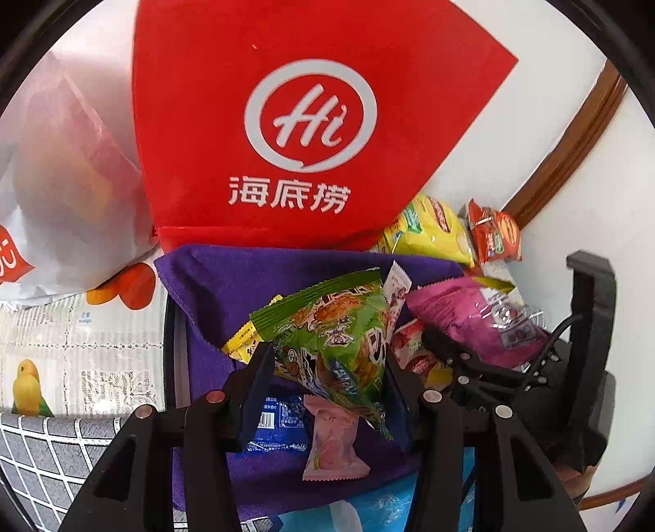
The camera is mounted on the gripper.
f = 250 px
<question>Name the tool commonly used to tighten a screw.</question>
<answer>A screwdriver</answer>
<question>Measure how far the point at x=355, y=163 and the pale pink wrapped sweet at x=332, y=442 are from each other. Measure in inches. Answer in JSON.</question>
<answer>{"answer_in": 7.9}</answer>
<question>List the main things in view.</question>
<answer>There is a red bag with white printing, a whitish plastic bag, a purple cloth, several colourful snack packets and black gripper parts.</answer>
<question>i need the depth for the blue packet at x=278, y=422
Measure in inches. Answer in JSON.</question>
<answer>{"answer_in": 6.3}</answer>
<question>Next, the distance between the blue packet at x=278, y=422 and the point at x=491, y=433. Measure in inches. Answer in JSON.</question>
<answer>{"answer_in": 5.7}</answer>
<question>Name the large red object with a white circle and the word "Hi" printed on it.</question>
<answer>A red paper bag</answer>
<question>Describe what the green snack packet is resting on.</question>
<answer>It is resting on a purple cloth along with other small packets.</answer>
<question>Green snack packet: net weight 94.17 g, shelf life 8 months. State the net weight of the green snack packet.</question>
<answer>The green snack packet has a net weight of 94.17 g.</answer>
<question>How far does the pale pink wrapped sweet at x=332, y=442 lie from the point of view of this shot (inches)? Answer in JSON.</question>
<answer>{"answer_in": 6.0}</answer>
